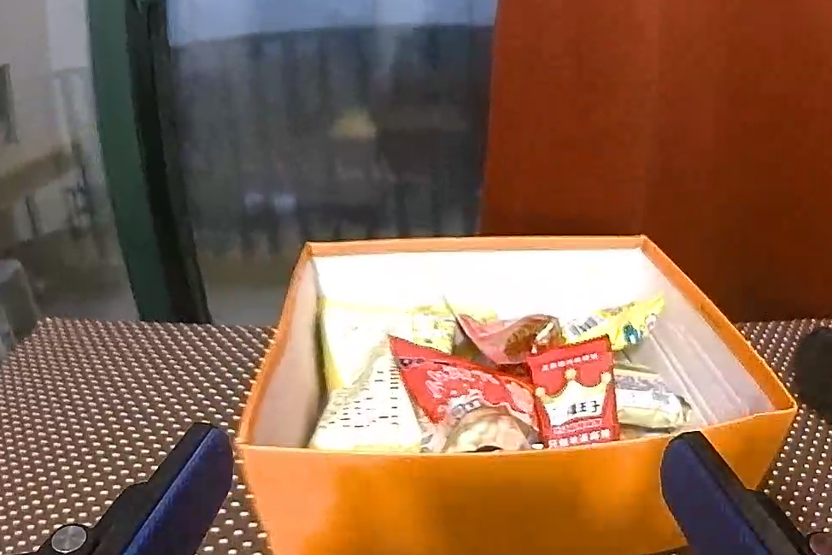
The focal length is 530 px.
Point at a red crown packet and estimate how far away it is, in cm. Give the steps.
Pixel: (571, 398)
Edge pixels: (535, 403), (613, 387)
Size in pixels = sqrt((613 - 535)**2 + (403 - 387)**2) = 80 px
Actual size ~ 5.4 cm
Distance = focal length * actual size / size in pixels = 530 * 5.4 / 80 = 35.8 cm
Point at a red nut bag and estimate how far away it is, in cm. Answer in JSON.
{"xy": [459, 390], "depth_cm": 33.0}
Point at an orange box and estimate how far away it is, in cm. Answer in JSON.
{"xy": [489, 524], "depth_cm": 25.6}
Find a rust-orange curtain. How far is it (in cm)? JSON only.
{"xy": [740, 26], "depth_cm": 36.8}
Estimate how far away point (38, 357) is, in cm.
46.0
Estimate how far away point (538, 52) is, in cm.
38.7
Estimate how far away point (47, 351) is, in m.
0.47
